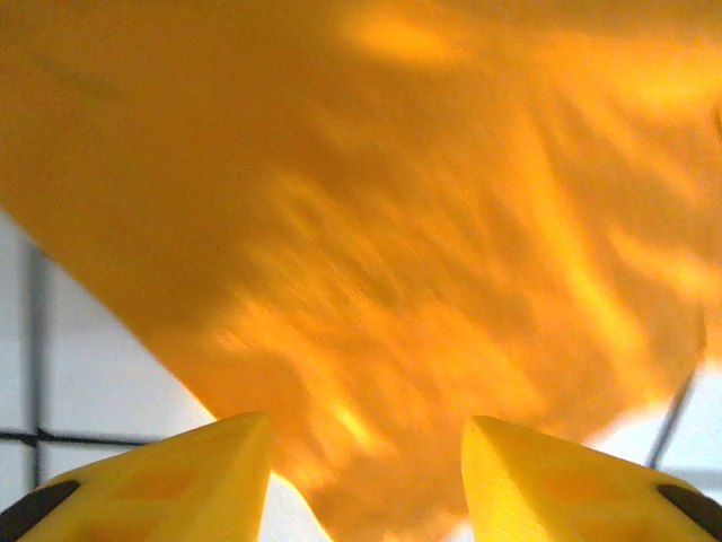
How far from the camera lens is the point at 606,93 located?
0.114 metres

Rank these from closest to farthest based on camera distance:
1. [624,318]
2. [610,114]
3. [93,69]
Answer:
[93,69], [610,114], [624,318]

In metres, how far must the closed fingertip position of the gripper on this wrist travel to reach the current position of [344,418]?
0.041

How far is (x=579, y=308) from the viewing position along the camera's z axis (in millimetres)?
133

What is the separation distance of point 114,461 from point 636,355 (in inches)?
5.78

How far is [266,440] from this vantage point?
92mm

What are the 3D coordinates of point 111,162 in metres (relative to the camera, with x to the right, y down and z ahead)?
(-0.057, -0.026, 0.101)

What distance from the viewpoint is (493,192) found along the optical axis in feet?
0.388

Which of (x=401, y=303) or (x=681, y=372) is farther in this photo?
(x=681, y=372)

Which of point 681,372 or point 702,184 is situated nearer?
point 702,184

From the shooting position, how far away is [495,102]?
11.1 cm

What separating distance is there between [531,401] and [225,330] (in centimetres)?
9.7

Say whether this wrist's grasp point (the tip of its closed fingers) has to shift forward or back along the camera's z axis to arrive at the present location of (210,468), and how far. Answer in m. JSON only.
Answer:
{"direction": "back", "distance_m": 0.025}

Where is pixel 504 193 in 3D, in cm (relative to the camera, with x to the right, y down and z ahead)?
(3.9, -2.1, 11.9)

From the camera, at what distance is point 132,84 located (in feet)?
0.321

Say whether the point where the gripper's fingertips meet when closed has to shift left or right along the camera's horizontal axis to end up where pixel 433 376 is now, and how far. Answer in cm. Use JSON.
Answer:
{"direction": "right", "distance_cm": 2.1}

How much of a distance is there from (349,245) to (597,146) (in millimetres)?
71

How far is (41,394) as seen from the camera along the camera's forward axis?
118 mm

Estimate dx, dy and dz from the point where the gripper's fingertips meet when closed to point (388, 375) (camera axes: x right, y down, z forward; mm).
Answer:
(7, -4, 37)

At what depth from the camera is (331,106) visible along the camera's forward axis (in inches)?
4.16

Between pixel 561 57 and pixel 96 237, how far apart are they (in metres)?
0.122

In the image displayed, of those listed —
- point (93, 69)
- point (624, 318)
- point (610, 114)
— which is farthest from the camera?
point (624, 318)

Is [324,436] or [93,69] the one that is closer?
[93,69]

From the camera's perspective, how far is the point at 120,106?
0.324 ft

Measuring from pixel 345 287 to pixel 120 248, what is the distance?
0.057 m

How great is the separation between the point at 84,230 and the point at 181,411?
55 mm

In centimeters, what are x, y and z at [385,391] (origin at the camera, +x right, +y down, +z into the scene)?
(0.8, 3.5, 13.2)
